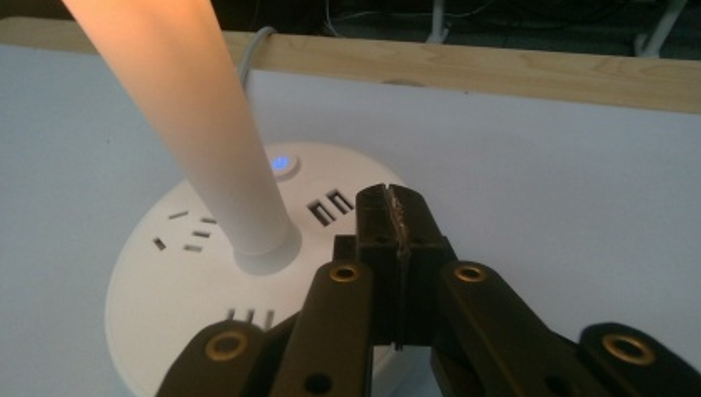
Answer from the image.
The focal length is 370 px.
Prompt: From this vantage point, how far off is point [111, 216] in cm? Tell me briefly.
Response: Maybe 18.9 cm.

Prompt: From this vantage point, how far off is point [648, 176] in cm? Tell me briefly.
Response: Maybe 17.7 cm.

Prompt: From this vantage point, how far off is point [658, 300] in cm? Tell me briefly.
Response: Maybe 13.7 cm.

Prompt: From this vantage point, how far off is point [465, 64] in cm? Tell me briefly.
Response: Maybe 29.5 cm.

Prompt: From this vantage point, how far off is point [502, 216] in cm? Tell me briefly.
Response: Maybe 16.8 cm.

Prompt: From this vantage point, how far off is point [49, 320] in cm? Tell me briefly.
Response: Maybe 15.3 cm.

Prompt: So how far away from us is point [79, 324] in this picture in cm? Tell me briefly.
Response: The camera is 15.0 cm from point [79, 324].

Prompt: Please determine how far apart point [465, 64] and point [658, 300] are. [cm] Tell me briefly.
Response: About 21.7 cm, straight-line.

